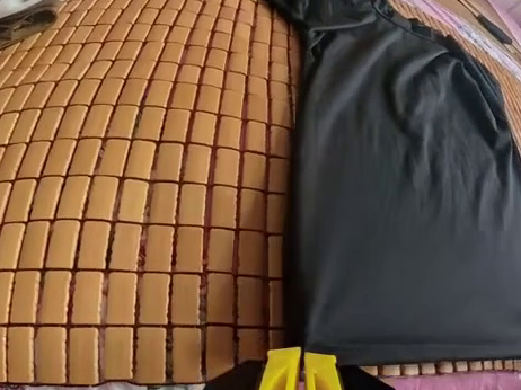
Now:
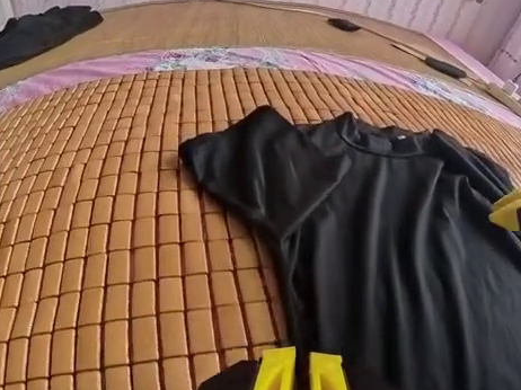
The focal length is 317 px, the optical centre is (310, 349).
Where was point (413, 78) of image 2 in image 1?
[460, 23]
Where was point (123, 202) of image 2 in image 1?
[186, 16]
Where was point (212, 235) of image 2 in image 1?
[256, 54]
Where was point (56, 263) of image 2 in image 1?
[117, 41]
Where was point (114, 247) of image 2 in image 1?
[172, 40]
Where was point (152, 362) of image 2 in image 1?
[185, 113]
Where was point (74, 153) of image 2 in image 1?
out of view
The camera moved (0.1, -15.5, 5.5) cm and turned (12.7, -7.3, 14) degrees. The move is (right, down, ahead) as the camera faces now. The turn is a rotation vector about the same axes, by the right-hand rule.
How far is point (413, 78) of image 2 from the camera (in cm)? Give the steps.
Match in image 1: (460, 23)
Lens distortion: too large to triangulate
Depth ≈ 72.3 cm
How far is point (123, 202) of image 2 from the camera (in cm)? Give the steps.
Match in image 1: (186, 16)
Lens distortion: too large to triangulate
Depth ≈ 32.0 cm
